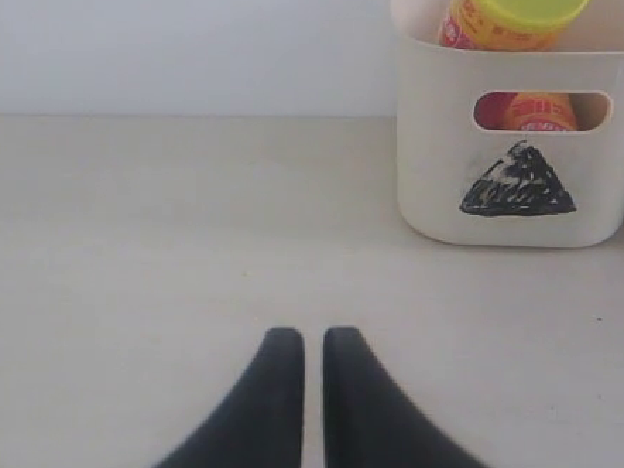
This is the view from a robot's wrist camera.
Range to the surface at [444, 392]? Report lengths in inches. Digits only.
14.4
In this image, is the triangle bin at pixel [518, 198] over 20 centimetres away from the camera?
Yes
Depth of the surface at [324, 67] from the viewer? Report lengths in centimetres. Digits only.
64.0
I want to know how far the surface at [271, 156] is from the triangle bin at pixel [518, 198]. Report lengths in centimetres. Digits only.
22.9
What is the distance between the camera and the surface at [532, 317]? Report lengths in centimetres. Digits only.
41.2
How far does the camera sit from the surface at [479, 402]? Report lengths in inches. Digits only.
14.1
